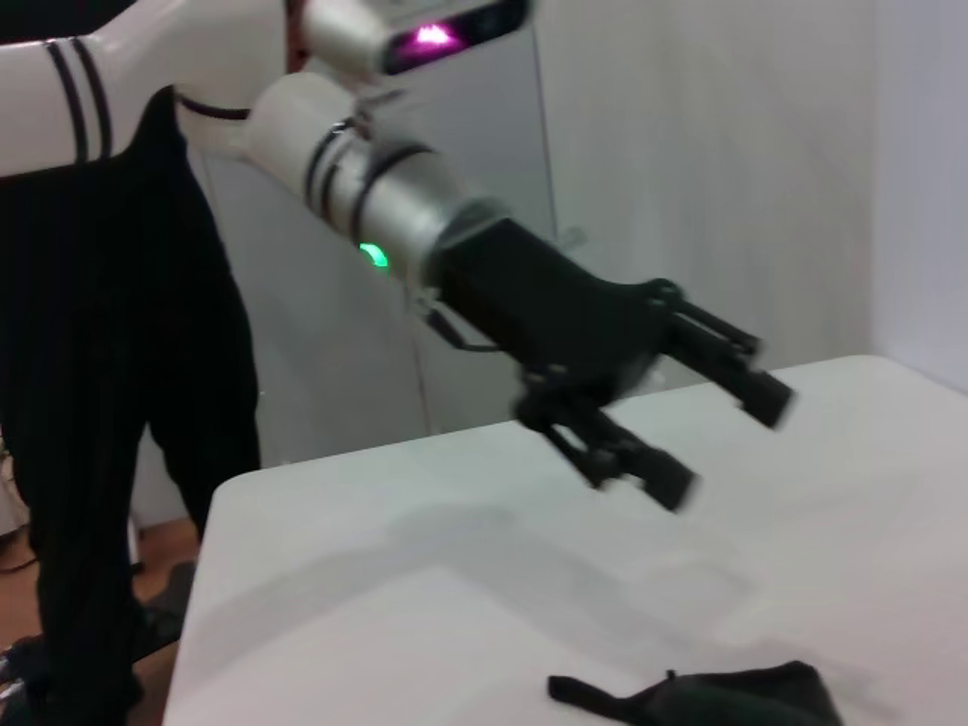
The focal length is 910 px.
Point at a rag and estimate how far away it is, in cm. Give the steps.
Location: (711, 699)
Edge pixels: (548, 693), (829, 693)
Apparent size = 829 - 548 = 281 px
Physical size ≈ 12.8 cm
Depth = focal length * physical size / apparent size = 910 * 12.8 / 281 = 41.5 cm
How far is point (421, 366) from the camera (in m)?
1.94
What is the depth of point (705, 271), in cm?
138.8
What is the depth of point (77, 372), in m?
1.26
